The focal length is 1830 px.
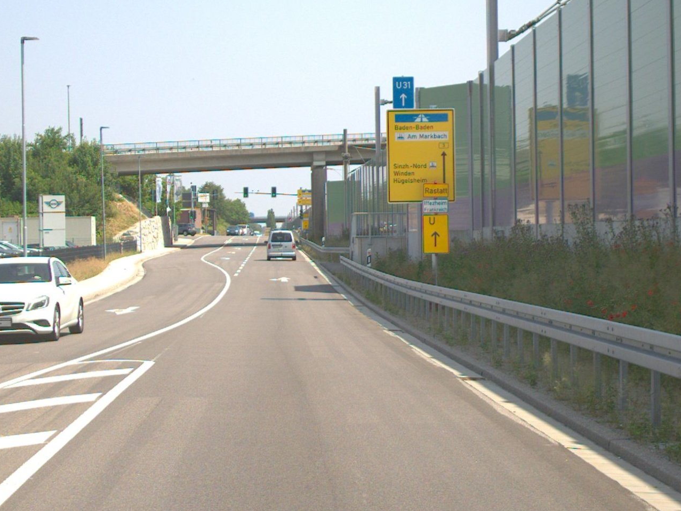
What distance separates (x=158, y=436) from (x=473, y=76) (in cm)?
3764

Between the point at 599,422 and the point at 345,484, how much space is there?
4.45 metres

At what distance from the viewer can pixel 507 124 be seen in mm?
51245

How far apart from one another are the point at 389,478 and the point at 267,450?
174 cm

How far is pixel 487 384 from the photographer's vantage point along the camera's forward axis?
67.3ft

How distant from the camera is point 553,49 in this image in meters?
42.7

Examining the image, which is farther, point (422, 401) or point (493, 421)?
point (422, 401)

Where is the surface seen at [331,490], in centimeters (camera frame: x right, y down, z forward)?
(-5, 143, 1114)

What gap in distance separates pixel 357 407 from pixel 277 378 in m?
3.87

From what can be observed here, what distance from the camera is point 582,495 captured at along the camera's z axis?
1088cm

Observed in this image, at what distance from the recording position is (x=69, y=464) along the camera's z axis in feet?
40.2

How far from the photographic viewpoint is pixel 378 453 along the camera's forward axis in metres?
13.1

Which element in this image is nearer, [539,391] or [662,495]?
[662,495]

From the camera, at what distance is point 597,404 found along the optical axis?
16368mm

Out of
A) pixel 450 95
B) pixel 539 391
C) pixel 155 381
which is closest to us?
pixel 539 391

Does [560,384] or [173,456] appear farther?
[560,384]

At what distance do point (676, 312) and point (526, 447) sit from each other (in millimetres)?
8733

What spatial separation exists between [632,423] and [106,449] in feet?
14.0

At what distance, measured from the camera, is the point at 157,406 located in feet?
56.0

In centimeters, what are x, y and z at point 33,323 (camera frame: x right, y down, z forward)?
(-522, 114, 3095)

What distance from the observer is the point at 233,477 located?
38.3 ft

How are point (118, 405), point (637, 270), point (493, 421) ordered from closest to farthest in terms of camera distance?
point (493, 421) < point (118, 405) < point (637, 270)

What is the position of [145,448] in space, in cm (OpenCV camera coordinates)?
(-141, 139, 1325)
